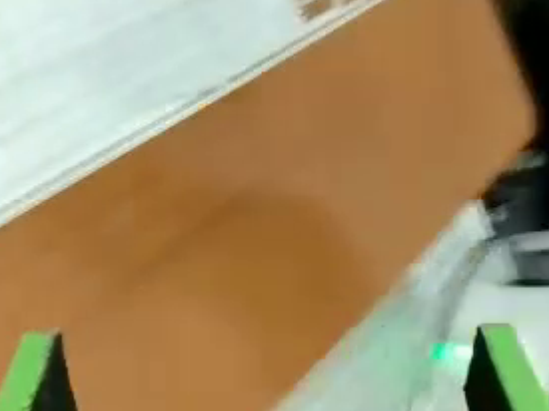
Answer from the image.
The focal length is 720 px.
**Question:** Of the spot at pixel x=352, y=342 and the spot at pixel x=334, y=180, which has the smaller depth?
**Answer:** spot at pixel x=334, y=180

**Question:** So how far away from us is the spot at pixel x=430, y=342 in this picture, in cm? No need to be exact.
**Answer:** 90

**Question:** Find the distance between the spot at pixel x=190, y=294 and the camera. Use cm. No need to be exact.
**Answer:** 56

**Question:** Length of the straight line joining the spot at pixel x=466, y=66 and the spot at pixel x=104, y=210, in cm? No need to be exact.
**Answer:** 53

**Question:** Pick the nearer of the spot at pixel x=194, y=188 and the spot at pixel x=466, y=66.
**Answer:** spot at pixel x=194, y=188

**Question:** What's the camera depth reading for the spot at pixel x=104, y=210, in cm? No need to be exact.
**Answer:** 51

